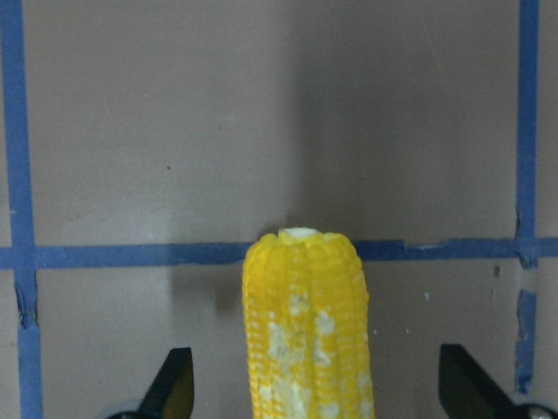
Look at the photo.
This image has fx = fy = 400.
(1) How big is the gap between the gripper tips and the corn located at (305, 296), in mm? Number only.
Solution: 31
